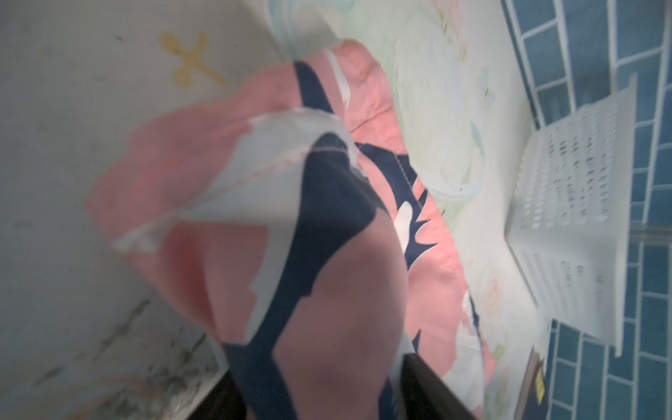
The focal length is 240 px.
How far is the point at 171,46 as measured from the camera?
0.090 m

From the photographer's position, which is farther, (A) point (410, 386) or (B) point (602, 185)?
(B) point (602, 185)

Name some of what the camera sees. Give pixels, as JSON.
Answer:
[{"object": "shorts", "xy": [338, 298]}]

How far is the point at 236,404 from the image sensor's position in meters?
0.070

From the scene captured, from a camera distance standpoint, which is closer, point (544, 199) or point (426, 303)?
point (426, 303)

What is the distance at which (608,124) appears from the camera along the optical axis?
29.2 centimetres

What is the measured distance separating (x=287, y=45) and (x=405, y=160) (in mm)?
102

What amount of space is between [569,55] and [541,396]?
1.881ft

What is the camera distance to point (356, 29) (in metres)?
0.147

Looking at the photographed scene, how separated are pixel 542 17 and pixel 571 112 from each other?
166 mm

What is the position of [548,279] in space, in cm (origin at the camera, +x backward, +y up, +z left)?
(-32.8, -7.8, -30.7)

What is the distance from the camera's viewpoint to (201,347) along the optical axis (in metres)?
0.100

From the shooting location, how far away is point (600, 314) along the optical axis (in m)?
0.307

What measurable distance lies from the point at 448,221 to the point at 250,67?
0.681ft

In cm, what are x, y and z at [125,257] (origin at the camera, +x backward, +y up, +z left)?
(-8.4, -1.2, 7.3)

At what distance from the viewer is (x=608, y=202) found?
0.248 metres

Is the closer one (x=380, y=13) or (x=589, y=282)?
(x=380, y=13)

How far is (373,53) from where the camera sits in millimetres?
157
